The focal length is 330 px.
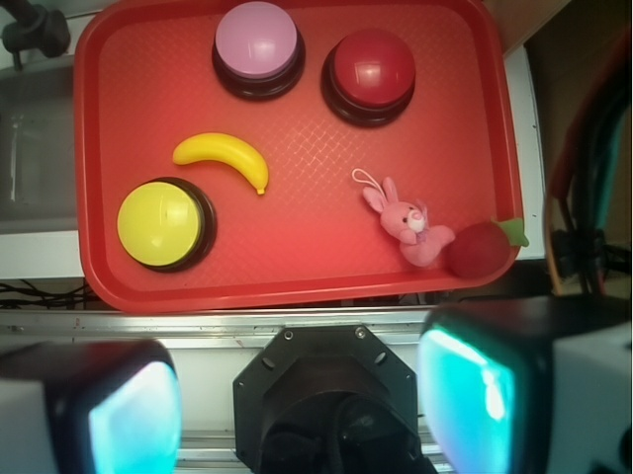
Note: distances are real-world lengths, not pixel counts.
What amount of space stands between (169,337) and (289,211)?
15.3cm

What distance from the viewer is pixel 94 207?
0.931 ft

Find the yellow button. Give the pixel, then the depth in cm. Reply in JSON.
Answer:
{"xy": [162, 223], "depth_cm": 26.2}

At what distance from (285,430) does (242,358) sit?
0.110 metres

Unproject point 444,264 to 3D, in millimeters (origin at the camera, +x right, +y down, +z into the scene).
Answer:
(129, 20, 289)

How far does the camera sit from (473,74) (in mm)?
307

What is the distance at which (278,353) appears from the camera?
0.260m

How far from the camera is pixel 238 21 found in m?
0.271

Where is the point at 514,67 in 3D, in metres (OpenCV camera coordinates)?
(0.219, -0.179, 0.313)

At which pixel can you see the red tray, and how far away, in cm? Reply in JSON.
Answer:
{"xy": [464, 127], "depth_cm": 30.3}

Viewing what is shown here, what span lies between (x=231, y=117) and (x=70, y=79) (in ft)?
0.553

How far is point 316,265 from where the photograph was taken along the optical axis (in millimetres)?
295

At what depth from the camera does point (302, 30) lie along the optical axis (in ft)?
0.997

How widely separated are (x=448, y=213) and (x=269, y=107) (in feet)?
0.633

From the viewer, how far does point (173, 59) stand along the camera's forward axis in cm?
30.0

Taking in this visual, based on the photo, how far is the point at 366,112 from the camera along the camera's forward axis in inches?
11.06
